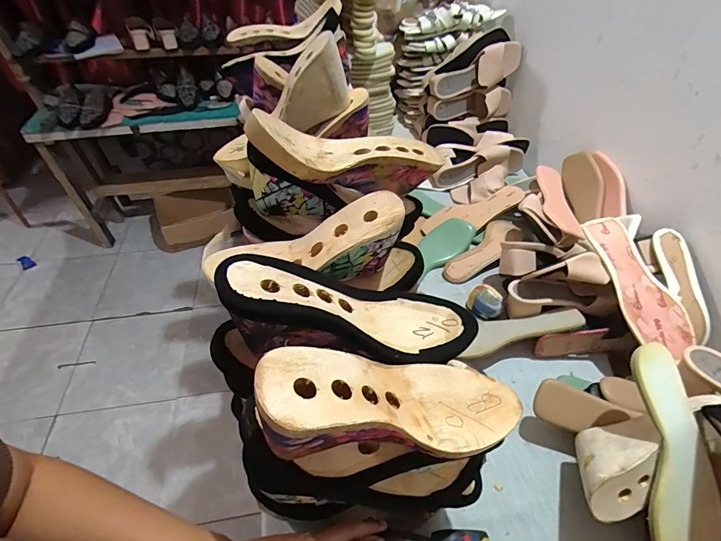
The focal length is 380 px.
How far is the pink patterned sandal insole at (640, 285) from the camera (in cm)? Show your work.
Endpoints: (590, 220), (682, 358)
Actual size ≈ 25.2 cm
Size in the image = √((682 − 590)² + (358 − 220)²) = 166 px
Distance = focal length × actual size ÷ size in the image = 380 × 25.2 ÷ 166 = 57.7 cm
